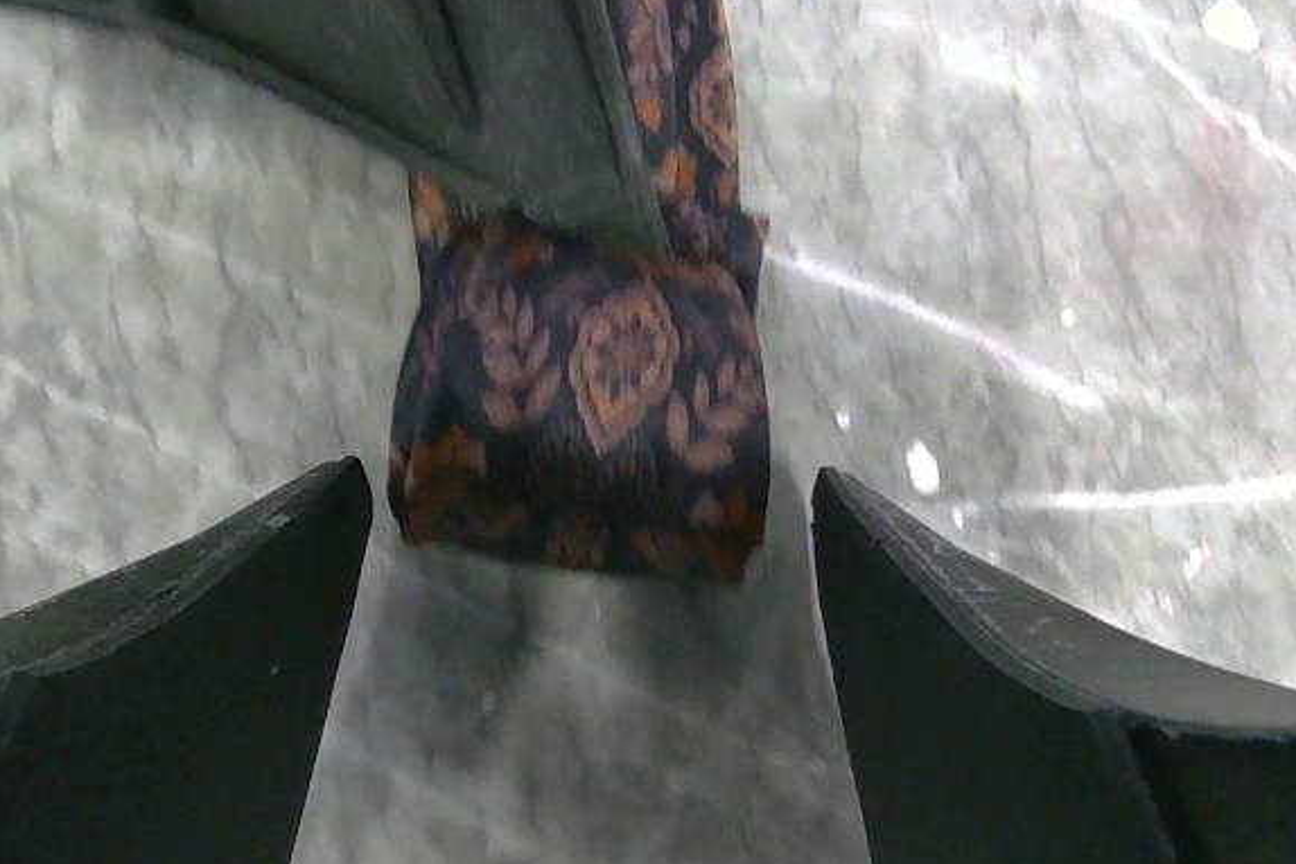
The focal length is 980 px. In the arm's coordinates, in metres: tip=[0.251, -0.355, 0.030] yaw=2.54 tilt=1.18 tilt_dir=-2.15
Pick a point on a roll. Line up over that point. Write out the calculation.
Roll: pixel (581, 393)
Where the gripper would land: (587, 490)
Offset right in the image: about 0.000 m
Offset up in the image: about 0.012 m
Image right, in the arm's axes = (cos(yaw), sin(yaw)) = (cos(2.54), sin(2.54)) = (-0.824, 0.566)
Image up, in the arm's axes = (-sin(yaw), cos(yaw)) = (-0.566, -0.824)
Move = offset right * image right + offset up * image up = 0.000 * (-0.824, 0.566) + 0.012 * (-0.566, -0.824) = (-0.007, -0.010) m
Target = tip + move = (0.251, -0.355) + (-0.007, -0.010) = (0.244, -0.365) m
Length of the move = sqrt((-0.007)^2 + (-0.010)^2) = 0.012 m
Already lined up (within 0.02 m)? 0.012 < 0.02, so yes
